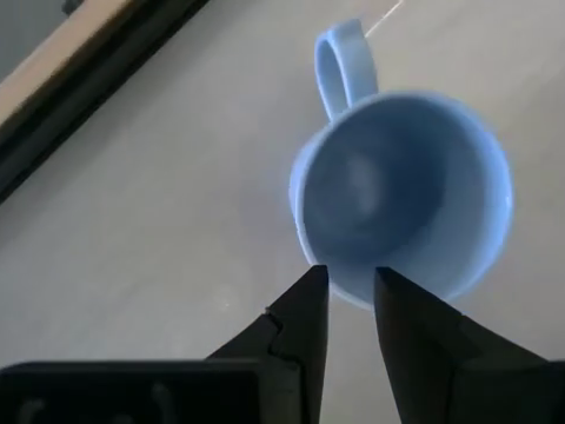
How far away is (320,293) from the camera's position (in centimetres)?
8.6

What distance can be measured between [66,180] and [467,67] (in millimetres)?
277

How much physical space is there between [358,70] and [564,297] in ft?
0.852

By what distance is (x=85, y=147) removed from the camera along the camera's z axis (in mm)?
249

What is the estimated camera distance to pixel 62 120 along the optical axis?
23.6 cm

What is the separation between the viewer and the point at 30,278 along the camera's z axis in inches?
10.17

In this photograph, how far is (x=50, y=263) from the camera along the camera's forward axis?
25.7 cm

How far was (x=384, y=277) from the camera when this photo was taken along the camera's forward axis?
0.309 feet

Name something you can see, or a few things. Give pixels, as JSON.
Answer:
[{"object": "mug", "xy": [401, 193]}]

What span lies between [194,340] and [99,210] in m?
0.106

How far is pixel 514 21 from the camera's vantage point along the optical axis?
0.821 feet

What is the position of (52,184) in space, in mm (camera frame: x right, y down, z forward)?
(-144, -17, 252)

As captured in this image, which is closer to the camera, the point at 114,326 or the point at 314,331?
the point at 314,331

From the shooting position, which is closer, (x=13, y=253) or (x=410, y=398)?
(x=410, y=398)

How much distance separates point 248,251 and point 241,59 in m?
0.124

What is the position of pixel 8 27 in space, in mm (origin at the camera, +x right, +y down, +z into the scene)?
(-161, -109, 241)

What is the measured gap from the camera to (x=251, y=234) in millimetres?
257
